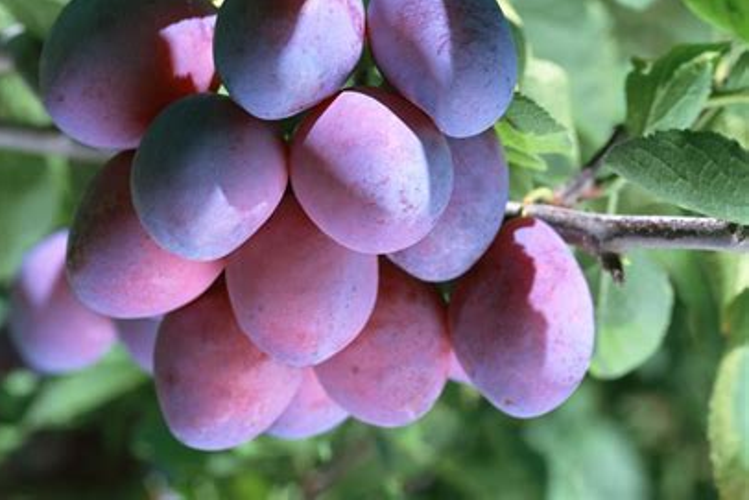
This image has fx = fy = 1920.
<question>Which object lies further away from the lens, the spot at (x=742, y=111) or the blue-toned plum near (x=524, y=320)?</question>
<answer>The spot at (x=742, y=111)</answer>
<question>Report the depth value at the cluster of plum near (x=316, y=235).</question>
<answer>476 millimeters</answer>
<question>Could you estimate how far the spot at (x=486, y=69) is from the camera?</question>
<answer>457 millimeters</answer>
<question>How far off is the spot at (x=524, y=109) from whoever took this picture?</question>
<answer>489 millimeters</answer>
